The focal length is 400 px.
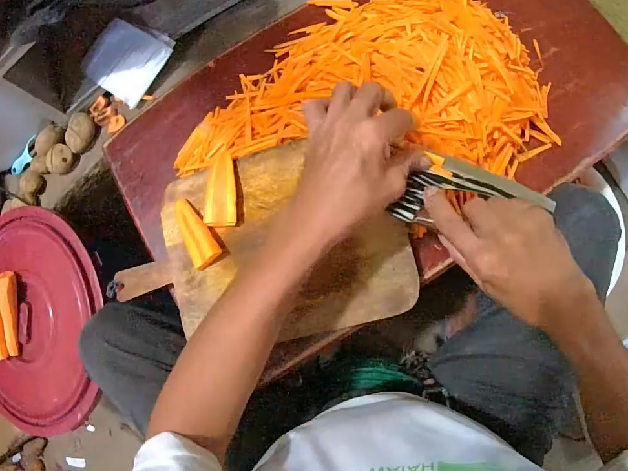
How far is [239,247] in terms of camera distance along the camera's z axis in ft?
1.560

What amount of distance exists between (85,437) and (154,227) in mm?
851

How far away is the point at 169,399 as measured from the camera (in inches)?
12.07

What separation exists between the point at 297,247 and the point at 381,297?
0.534 feet

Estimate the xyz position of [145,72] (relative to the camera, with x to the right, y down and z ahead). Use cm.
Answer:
(-30.5, -30.4, 63.2)

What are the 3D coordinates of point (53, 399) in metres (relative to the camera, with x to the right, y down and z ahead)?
(-0.499, 0.294, 0.582)

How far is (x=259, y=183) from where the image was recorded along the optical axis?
476mm

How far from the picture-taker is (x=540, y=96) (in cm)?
47.3

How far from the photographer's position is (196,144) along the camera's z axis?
20.54 inches

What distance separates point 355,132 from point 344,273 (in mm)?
187

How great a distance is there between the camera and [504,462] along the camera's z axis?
0.870ft

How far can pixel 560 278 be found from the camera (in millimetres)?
281

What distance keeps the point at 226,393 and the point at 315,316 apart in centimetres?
16.3

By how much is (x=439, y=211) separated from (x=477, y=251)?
6.0cm

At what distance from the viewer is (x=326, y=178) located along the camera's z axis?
0.316 meters

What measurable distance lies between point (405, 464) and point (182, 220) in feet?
1.235

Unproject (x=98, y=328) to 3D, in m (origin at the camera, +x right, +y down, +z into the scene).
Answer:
(-0.293, 0.117, 0.467)

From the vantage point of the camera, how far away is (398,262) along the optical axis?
443 mm
